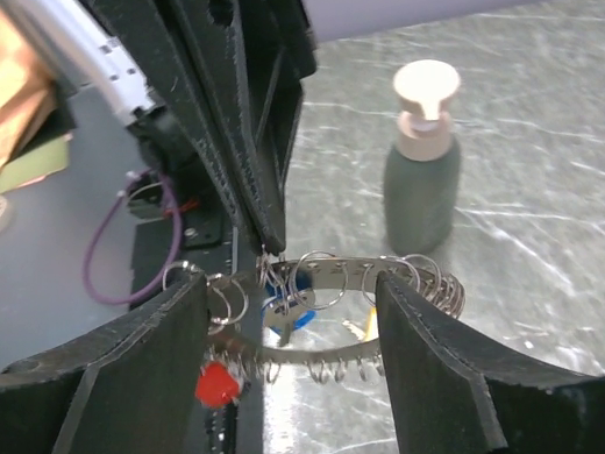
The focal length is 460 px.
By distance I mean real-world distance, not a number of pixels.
Straight-line distance, the spot at (348, 68) to the spot at (355, 132): 13.4 centimeters.
Looking at the spot at (365, 401) and the spot at (348, 68), the camera sits closer to the spot at (365, 401).
From where the picture was taken, the spot at (355, 132) is about 60.8 centimeters away.
The spot at (569, 58) has a depth from the camera of 60.8 centimeters.
Taking depth into account, the spot at (377, 127) and the spot at (365, 401) are 34.8 centimeters apart.
In this image, the depth of the spot at (242, 100) is roughly 14.7 centimeters.
The Euclidean distance from the spot at (569, 58) to the spot at (242, 100) measures 62.6 centimeters.
